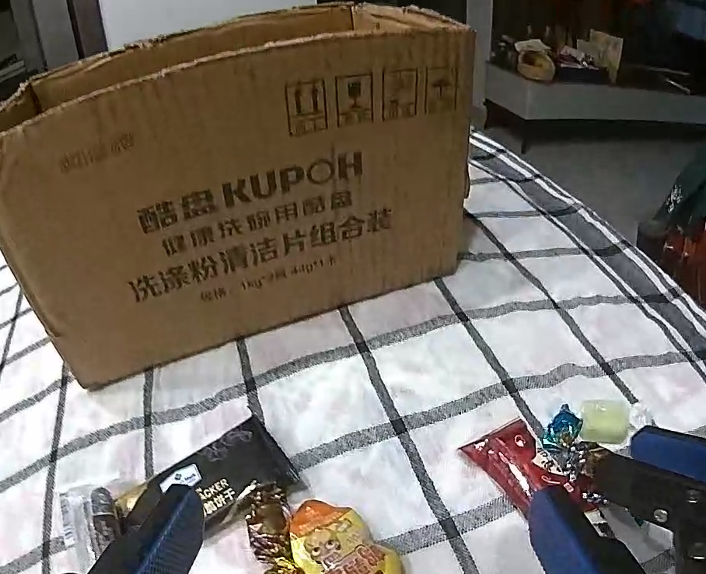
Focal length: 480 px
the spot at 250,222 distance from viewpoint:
216 mm
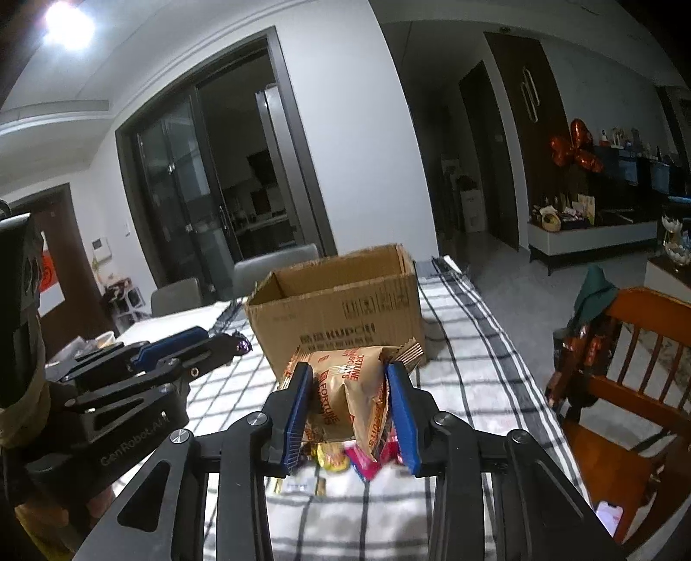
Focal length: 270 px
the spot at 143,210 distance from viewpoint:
1634 mm
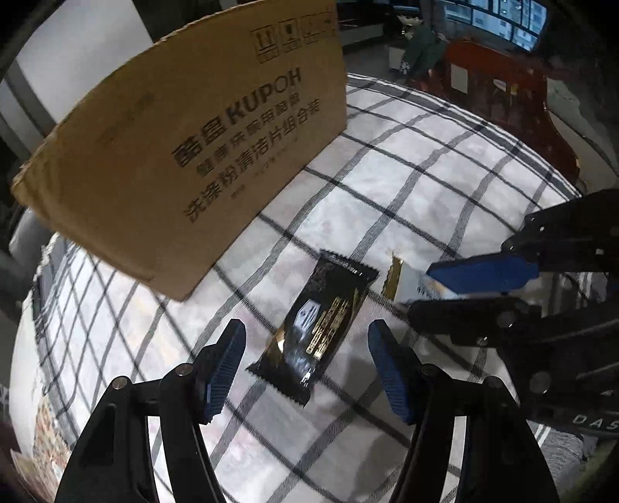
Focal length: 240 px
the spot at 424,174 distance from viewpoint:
180 mm
